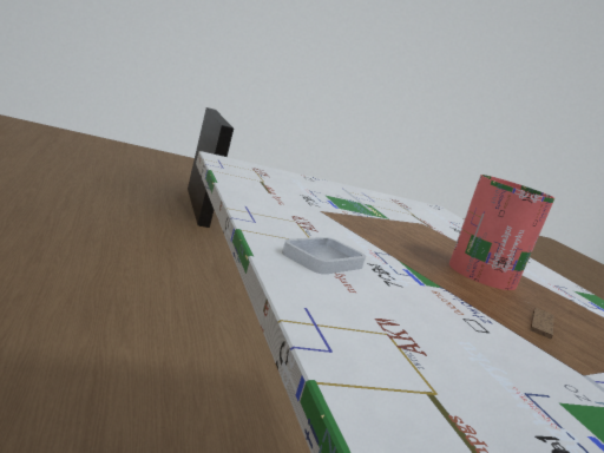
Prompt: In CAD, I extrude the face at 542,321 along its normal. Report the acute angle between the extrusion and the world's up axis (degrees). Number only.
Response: 0

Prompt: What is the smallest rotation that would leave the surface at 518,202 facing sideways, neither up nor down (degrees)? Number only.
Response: 1

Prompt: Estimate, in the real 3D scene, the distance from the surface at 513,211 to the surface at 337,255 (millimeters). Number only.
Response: 238

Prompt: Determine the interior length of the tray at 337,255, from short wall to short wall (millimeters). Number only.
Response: 83

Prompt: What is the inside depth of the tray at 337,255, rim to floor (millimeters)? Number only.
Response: 10

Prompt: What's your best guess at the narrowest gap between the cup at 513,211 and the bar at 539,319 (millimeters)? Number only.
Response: 62

